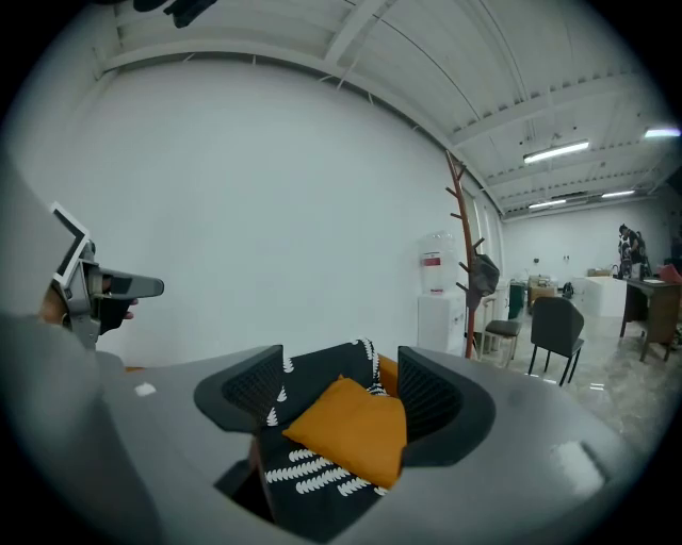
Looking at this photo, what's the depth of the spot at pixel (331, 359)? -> 77.2 cm
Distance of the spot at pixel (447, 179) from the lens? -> 170.2 cm
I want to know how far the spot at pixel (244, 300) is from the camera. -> 65.1 cm
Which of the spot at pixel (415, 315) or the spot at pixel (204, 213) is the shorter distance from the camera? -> the spot at pixel (204, 213)
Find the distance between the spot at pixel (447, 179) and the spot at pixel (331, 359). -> 238.3 cm
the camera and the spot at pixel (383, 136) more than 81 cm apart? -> yes
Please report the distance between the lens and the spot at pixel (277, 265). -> 73.0 cm
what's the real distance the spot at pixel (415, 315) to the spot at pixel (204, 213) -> 149.4 cm
